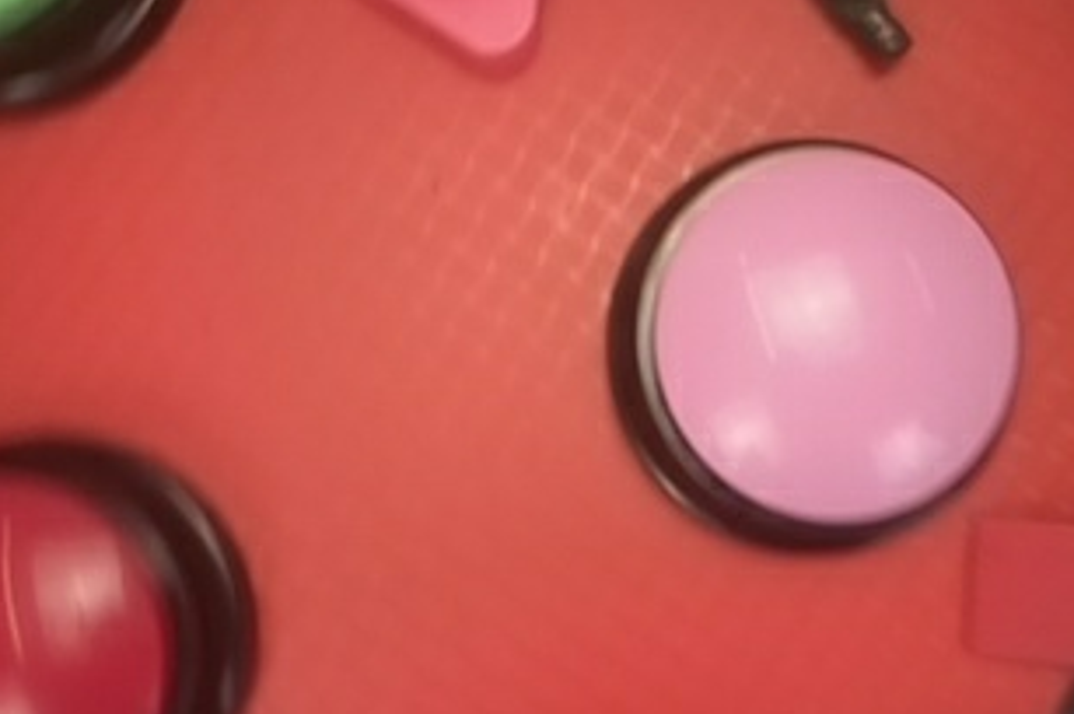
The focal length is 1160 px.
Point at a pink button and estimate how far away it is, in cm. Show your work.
Pixel: (827, 316)
Edge pixels: (696, 200), (969, 472)
Size in pixels = sqrt((969 - 696)**2 + (472 - 200)**2) = 385 px
True size ~ 7.7 cm
Distance from the camera = focal length * true size / size in pixels = 1160 * 7.7 / 385 = 23.2 cm
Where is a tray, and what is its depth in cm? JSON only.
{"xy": [306, 264], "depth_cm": 25.8}
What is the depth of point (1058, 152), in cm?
26.1
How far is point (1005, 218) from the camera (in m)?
0.260
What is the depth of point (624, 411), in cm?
24.9
